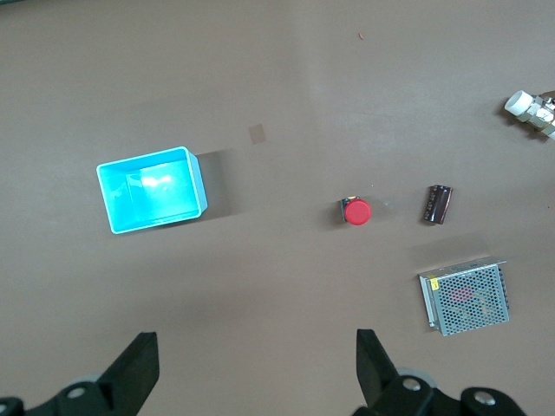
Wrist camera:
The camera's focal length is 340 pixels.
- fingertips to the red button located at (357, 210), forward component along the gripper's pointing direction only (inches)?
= 13.1
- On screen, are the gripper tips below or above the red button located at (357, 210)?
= below
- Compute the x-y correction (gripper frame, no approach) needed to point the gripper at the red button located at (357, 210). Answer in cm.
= 12.3 to the right, 3.6 up
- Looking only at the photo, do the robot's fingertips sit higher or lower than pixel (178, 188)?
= lower
